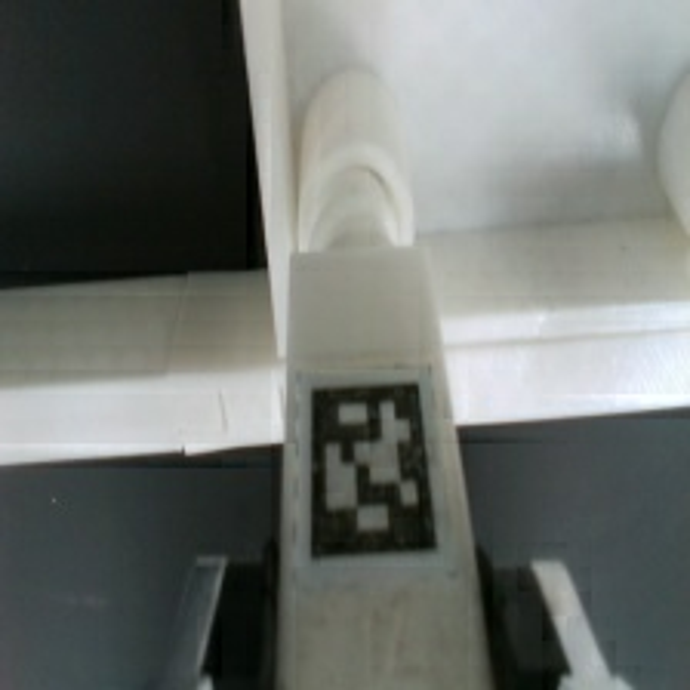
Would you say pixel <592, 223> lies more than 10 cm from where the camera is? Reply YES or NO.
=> YES.
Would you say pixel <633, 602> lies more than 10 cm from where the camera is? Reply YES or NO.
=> YES.
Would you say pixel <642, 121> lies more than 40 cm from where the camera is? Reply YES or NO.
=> NO.
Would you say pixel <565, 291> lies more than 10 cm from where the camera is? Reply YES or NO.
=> YES.
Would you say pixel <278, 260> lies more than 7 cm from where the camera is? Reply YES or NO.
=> YES.
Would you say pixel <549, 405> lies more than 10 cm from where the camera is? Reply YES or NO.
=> YES.
